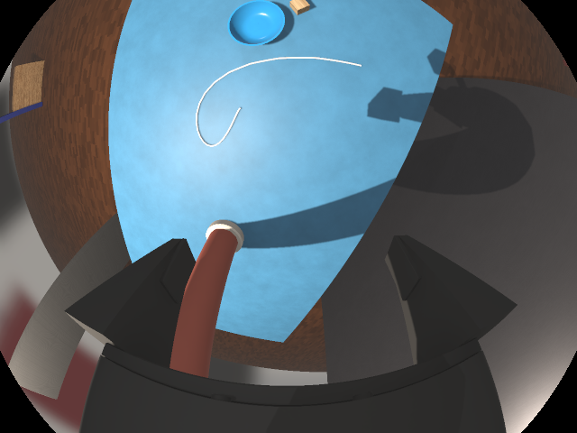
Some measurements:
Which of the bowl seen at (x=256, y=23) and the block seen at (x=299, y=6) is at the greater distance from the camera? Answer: bowl
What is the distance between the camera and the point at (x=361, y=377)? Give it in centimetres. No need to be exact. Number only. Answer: 51
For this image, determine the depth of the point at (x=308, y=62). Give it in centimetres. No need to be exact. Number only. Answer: 26
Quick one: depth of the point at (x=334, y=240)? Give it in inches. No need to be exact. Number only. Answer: 18
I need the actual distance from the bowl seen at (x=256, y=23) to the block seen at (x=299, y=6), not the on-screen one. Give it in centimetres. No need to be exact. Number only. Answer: 8
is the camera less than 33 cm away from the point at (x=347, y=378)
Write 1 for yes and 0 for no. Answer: 0
